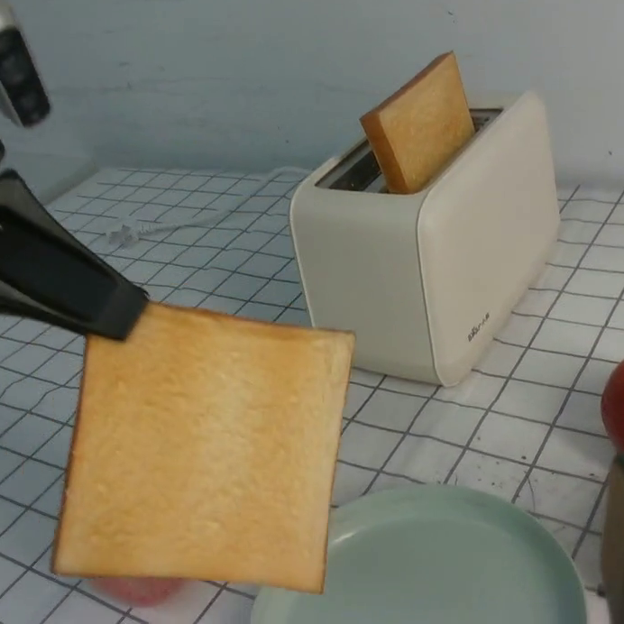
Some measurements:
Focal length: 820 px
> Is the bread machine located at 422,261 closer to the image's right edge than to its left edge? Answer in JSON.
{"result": "yes"}
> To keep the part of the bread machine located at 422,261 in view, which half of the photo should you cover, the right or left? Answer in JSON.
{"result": "left"}
